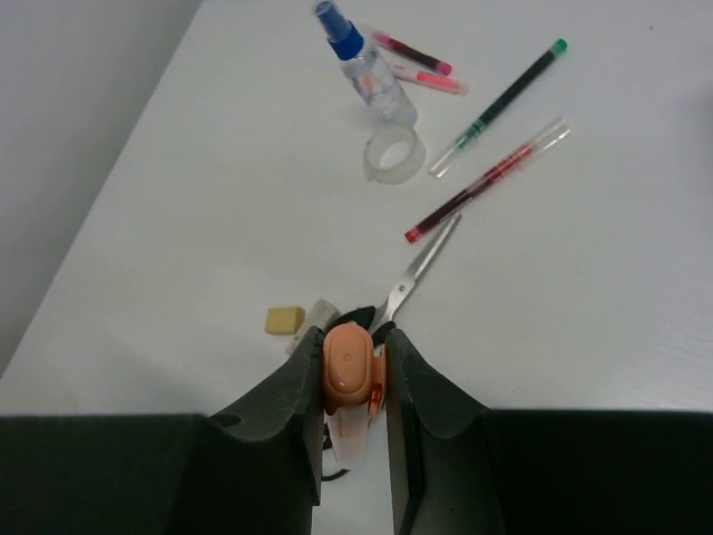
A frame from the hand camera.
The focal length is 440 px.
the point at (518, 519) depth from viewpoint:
3.3cm
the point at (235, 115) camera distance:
53.6cm
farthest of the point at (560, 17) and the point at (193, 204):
the point at (193, 204)
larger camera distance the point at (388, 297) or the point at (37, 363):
the point at (37, 363)
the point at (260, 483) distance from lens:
5.1cm
